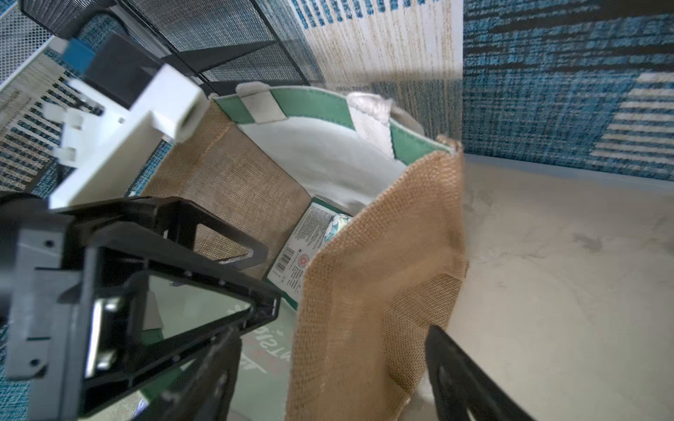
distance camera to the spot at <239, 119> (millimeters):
259
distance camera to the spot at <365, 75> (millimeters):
353
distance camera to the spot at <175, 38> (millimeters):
497
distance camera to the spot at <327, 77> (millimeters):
393
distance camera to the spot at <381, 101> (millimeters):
129
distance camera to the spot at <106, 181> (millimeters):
121
